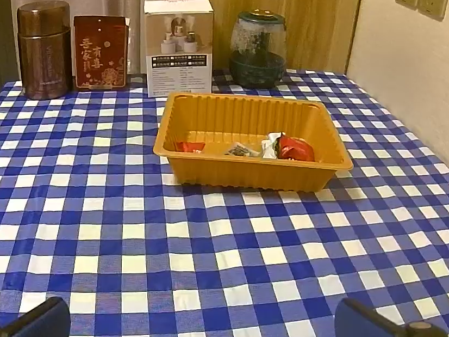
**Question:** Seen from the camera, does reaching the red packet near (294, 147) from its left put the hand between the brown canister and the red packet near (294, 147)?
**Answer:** Yes.

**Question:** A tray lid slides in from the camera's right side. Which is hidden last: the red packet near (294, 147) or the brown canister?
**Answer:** The brown canister.

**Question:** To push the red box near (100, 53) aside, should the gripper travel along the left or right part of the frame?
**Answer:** Left.

